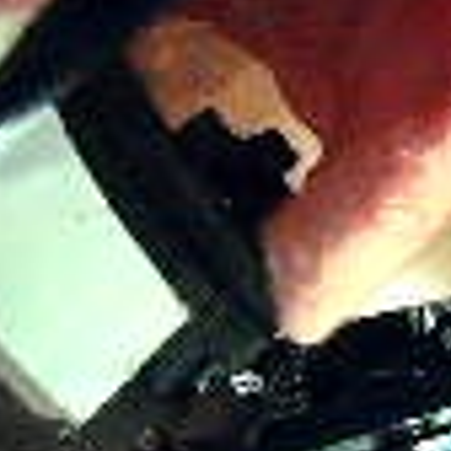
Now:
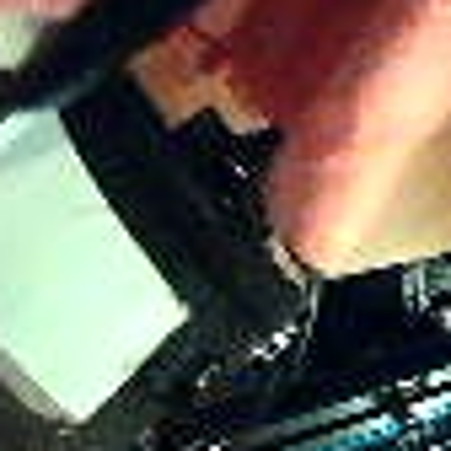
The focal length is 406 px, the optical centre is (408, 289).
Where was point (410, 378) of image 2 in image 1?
[419, 416]
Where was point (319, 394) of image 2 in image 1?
[324, 432]
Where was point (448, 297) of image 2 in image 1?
out of view
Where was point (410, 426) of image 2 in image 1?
out of view
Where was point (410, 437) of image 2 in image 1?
out of view
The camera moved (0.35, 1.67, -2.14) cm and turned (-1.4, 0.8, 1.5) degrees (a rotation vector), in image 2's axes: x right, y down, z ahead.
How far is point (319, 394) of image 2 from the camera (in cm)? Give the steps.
Match in image 1: (324, 432)
Lens distortion: too large to triangulate
Depth ≈ 31.1 cm
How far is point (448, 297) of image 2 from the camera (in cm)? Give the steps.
Match in image 1: out of view, so can't triangulate
Depth ≈ 77.5 cm
